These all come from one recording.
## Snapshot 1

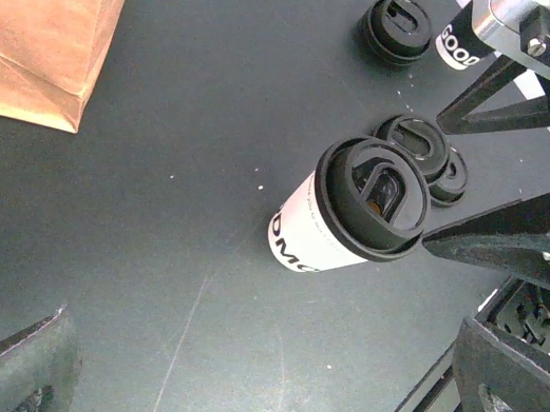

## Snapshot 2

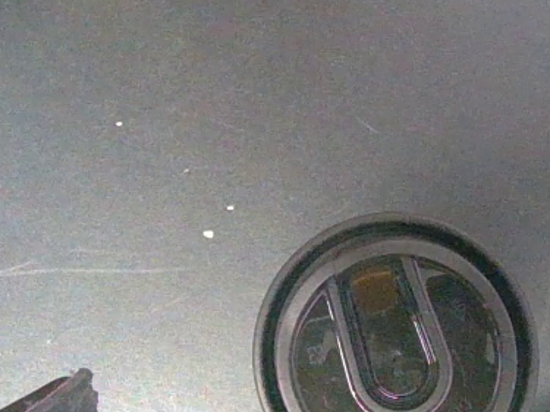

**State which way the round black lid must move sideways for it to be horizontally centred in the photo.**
Left.

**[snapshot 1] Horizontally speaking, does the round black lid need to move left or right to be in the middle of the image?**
Left.

